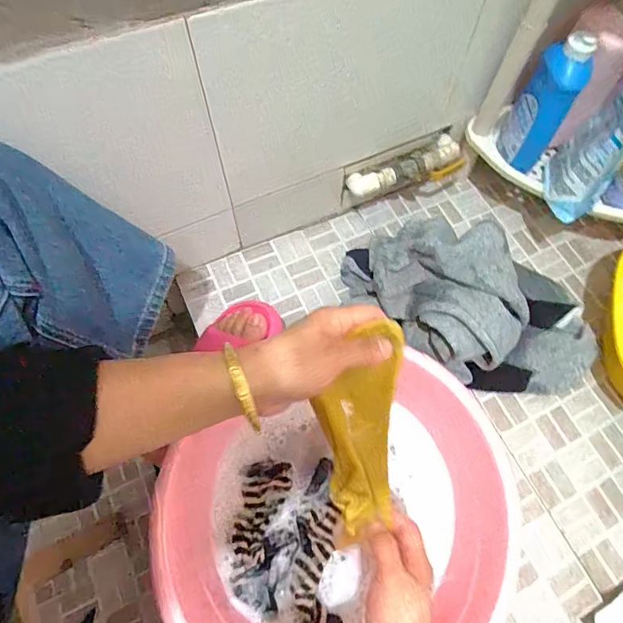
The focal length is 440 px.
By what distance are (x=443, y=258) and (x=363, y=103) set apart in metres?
0.205

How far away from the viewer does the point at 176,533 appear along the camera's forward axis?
49.8 centimetres

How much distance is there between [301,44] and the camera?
0.398 metres

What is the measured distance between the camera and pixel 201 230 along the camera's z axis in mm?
590

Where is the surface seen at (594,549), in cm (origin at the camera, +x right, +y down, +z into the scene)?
(33.2, 27.9, 51.2)

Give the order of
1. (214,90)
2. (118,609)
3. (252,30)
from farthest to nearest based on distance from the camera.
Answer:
(118,609)
(214,90)
(252,30)

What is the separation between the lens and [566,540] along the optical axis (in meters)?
0.516

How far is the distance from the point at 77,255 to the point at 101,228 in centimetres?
3.8

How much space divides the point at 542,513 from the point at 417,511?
0.158 metres

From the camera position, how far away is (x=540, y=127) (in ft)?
1.759

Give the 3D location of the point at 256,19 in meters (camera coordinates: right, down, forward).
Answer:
(-0.044, -0.236, 0.353)

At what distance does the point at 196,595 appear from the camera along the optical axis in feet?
1.545

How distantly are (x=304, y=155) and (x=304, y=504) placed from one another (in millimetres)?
418

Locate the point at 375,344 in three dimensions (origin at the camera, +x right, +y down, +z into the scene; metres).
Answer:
(0.047, 0.024, 0.318)

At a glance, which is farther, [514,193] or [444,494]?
[514,193]

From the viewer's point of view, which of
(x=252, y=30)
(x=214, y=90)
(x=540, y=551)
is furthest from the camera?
(x=540, y=551)

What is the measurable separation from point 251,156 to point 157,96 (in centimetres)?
13.4

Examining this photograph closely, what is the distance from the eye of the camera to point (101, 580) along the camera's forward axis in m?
0.629

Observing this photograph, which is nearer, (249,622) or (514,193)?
(249,622)

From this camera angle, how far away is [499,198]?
2.210 feet

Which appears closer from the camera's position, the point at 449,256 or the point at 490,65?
the point at 449,256

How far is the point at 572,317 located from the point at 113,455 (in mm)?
511

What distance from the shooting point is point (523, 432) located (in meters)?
0.563
